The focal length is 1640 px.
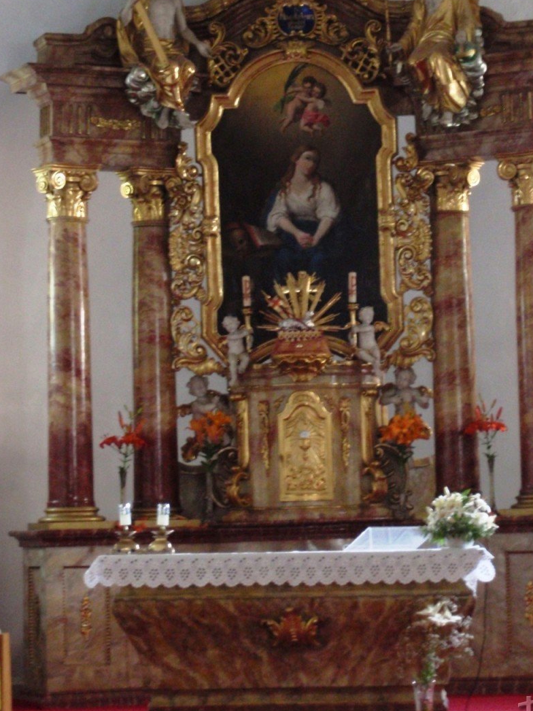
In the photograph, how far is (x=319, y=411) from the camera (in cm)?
1313

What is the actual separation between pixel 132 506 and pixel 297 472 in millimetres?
1417

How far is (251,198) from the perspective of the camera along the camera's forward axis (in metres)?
13.8

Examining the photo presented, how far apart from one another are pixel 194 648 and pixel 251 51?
5.45 m

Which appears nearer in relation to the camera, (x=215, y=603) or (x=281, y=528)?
(x=215, y=603)

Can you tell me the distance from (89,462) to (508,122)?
4.38 meters

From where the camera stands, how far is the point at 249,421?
13.3 m

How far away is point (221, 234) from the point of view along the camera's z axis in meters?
13.7

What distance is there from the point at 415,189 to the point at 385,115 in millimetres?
678

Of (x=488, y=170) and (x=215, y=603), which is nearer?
(x=215, y=603)

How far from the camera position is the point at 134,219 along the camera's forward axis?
1375 centimetres

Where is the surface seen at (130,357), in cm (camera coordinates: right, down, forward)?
(-120, 1, 1458)

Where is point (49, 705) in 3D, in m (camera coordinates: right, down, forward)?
(-1.62, 2.62, 12.46)

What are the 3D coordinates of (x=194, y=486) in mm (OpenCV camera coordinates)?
(-587, 1072, 13542)

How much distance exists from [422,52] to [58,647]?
5422 mm

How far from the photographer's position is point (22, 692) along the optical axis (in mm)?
12888

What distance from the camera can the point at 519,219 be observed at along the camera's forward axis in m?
13.3

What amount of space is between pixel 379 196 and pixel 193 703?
4.84 meters

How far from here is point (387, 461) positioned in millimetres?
13197

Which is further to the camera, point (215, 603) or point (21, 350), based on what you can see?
point (21, 350)

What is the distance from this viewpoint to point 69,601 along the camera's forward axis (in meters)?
12.7
